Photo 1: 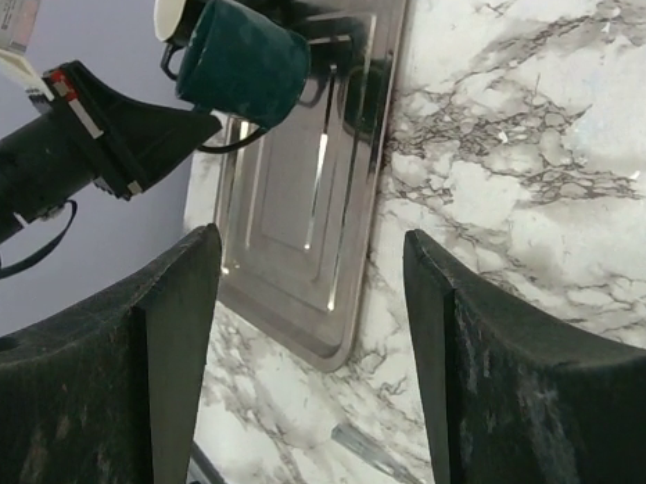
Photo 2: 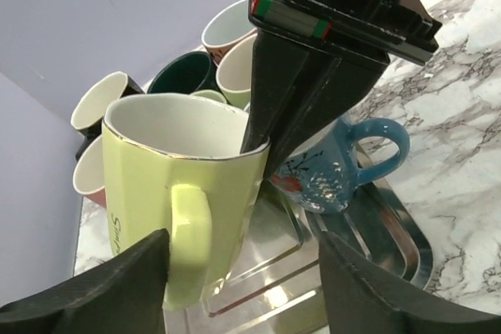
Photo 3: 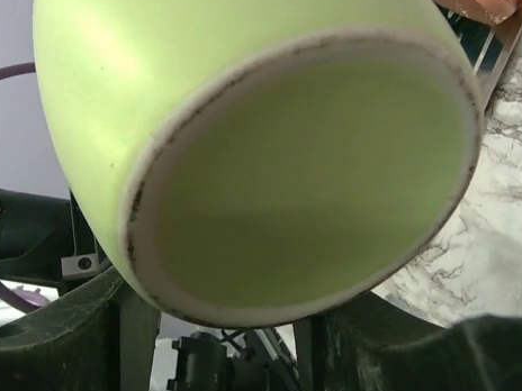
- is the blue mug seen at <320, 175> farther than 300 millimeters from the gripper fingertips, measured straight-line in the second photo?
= No
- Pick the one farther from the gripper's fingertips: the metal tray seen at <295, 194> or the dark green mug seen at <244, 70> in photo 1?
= metal tray
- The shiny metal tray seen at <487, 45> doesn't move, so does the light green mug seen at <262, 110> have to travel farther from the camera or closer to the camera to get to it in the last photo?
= farther
